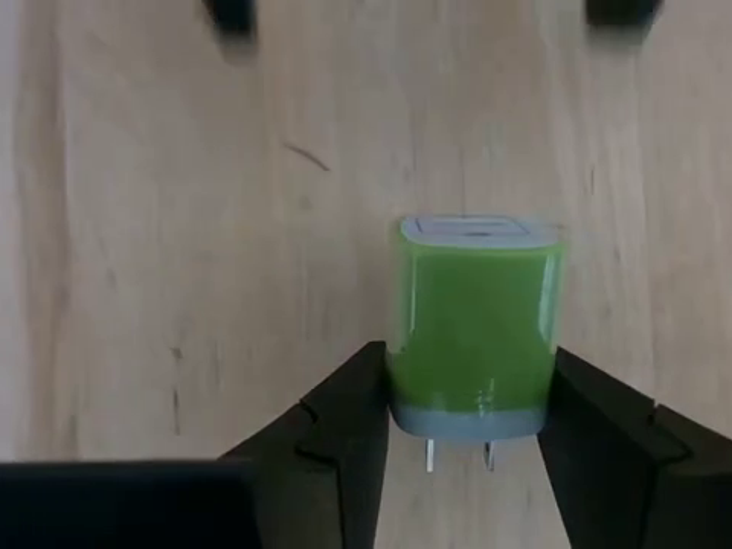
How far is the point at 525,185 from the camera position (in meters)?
0.120

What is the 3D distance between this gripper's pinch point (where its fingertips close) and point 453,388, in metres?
0.027

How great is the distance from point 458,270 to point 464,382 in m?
0.019

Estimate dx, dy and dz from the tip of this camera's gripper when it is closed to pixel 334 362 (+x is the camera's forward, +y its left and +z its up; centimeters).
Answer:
(1.3, 2.8, -0.2)

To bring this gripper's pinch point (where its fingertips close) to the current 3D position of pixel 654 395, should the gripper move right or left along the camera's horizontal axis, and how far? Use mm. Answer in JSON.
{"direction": "right", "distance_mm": 52}

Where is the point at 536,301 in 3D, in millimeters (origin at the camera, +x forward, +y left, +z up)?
(77, -27, -4)

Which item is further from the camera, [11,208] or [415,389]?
[11,208]

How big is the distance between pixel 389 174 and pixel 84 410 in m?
0.090

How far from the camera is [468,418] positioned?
83 millimetres

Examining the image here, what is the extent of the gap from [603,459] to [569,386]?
14 mm

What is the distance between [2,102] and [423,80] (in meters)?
0.098

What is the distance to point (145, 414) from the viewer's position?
0.120 m

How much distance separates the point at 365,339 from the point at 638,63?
99mm

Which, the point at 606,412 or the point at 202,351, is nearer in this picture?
the point at 606,412

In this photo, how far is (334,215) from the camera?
0.121 meters

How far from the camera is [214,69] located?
12.2 cm

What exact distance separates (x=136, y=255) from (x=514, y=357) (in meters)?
0.090

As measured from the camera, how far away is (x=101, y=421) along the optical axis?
12.1cm

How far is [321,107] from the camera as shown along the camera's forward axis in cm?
12.1

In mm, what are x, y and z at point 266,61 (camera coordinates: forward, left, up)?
(122, 24, 51)

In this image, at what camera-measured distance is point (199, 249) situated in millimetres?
121

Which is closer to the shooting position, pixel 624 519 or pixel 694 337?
pixel 624 519

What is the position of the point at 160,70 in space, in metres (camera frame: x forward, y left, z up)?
(0.122, 0.048, 0.048)

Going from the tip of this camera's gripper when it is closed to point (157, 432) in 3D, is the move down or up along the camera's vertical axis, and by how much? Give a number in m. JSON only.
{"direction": "down", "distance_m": 0.018}

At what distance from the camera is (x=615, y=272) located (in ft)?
0.393
